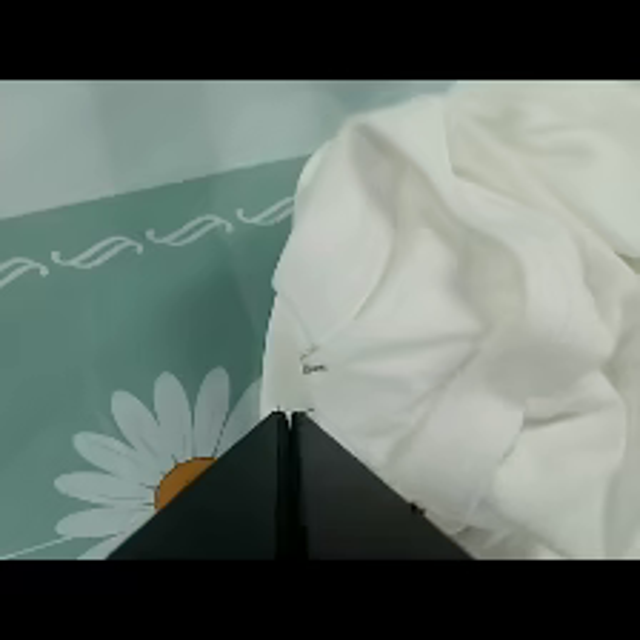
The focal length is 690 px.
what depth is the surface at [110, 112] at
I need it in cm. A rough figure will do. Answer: Its depth is about 24 centimetres.
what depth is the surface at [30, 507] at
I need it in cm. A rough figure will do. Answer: Its depth is about 28 centimetres.
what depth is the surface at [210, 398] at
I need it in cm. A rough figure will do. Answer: Its depth is about 28 centimetres.
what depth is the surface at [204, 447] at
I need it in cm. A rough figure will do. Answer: Its depth is about 29 centimetres.
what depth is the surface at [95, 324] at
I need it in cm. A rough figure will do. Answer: Its depth is about 26 centimetres.
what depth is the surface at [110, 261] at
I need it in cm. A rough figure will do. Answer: Its depth is about 25 centimetres.
